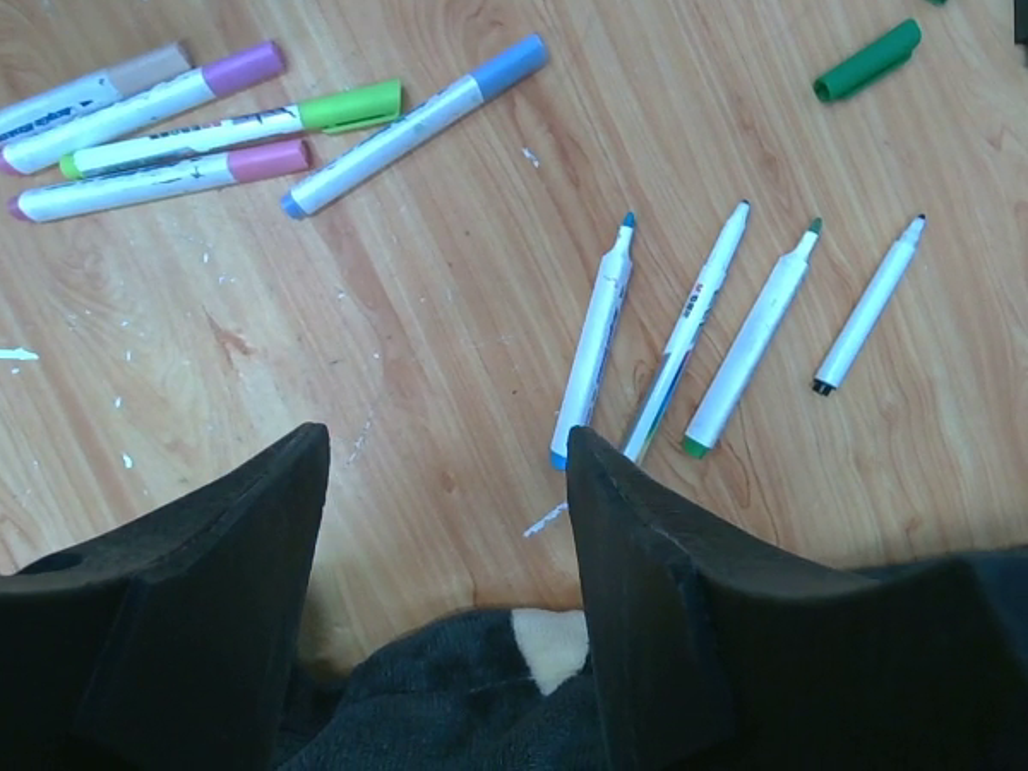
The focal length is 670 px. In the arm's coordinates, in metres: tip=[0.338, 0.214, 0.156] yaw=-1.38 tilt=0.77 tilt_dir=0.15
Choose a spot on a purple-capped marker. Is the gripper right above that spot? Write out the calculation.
Purple-capped marker: at (249, 67)
Going straight down, the gripper lands at: (447, 368)
Offset right in the picture ≈ -0.077 m
Offset up in the picture ≈ 0.121 m
Picture right, in the arm's axes = (cos(yaw), sin(yaw)) = (cos(-1.38), sin(-1.38)) = (0.190, -0.982)
Picture up, in the arm's axes = (-sin(yaw), cos(yaw)) = (0.982, 0.190)
Move = offset right × picture right + offset up × picture up = -0.077 × (0.190, -0.982) + 0.121 × (0.982, 0.190) = (0.104, 0.099) m
Goal = tip + move = (0.338, 0.214) + (0.104, 0.099) = (0.442, 0.313) m
Distance to move = √(0.104² + 0.099²) = 0.144 m
Lined up (within 0.02 m)? 0.144 ≥ 0.02, so no
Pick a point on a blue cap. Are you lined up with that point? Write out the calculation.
Blue cap: at (526, 55)
Going straight down, the gripper lands at: (447, 368)
Offset right in the picture ≈ 0.033 m
Offset up in the picture ≈ 0.126 m
Picture right, in the arm's axes = (cos(yaw), sin(yaw)) = (cos(-1.38), sin(-1.38)) = (0.190, -0.982)
Picture up, in the arm's axes = (-sin(yaw), cos(yaw)) = (0.982, 0.190)
Move = offset right × picture right + offset up × picture up = 0.033 × (0.190, -0.982) + 0.126 × (0.982, 0.190) = (0.130, -0.008) m
Goal = tip + move = (0.338, 0.214) + (0.130, -0.008) = (0.468, 0.206) m
Distance to move = √(0.130² + (-0.008)²) = 0.130 m
Lined up (within 0.02 m)? 0.130 ≥ 0.02, so no
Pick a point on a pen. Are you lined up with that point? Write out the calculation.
Pen: at (607, 298)
Going straight down, the gripper lands at: (447, 368)
Offset right in the picture ≈ 0.066 m
Offset up in the picture ≈ 0.030 m
Picture right, in the arm's axes = (cos(yaw), sin(yaw)) = (cos(-1.38), sin(-1.38)) = (0.190, -0.982)
Picture up, in the arm's axes = (-sin(yaw), cos(yaw)) = (0.982, 0.190)
Move = offset right × picture right + offset up × picture up = 0.066 × (0.190, -0.982) + 0.030 × (0.982, 0.190) = (0.042, -0.059) m
Goal = tip + move = (0.338, 0.214) + (0.042, -0.059) = (0.380, 0.155) m
Distance to move = √(0.042² + (-0.059)²) = 0.072 m
Lined up (within 0.02 m)? 0.072 ≥ 0.02, so no
